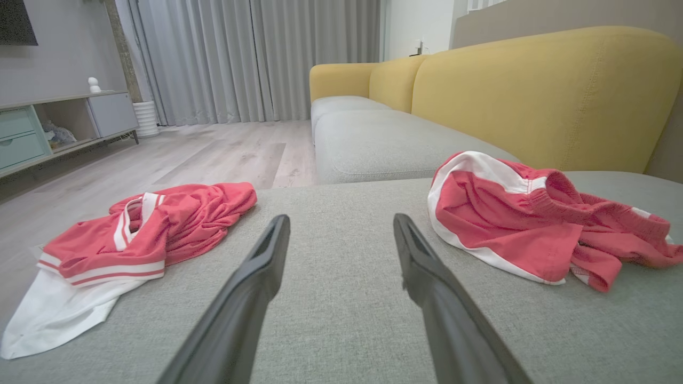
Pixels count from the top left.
Estimate the distance between the camera and the point at 293,317.
(A) 72.9cm
(B) 21.3cm
(C) 39.4cm
(D) 134.9cm
Answer:
B
How far is the point at 293,317 from the point at 91,332?
(A) 9.4cm
(B) 17.1cm
Answer:
B
The point at 84,297 — depth?
(A) 23.3cm
(B) 11.3cm
Answer:
A
How far does the point at 416,32 lie from the point of view of this shot?
(A) 223.0cm
(B) 135.7cm
Answer:
A
Which has the lower depth value, the point at 91,332 or the point at 254,54?
(A) the point at 254,54
(B) the point at 91,332
Answer:
B
What's the distance to the point at 333,316 from the camera position?
(A) 21.3cm
(B) 34.1cm
(C) 8.3cm
(D) 13.3cm
Answer:
A
How far away from the viewer does the point at 348,142 sit?
(A) 83.8cm
(B) 183.8cm
Answer:
A
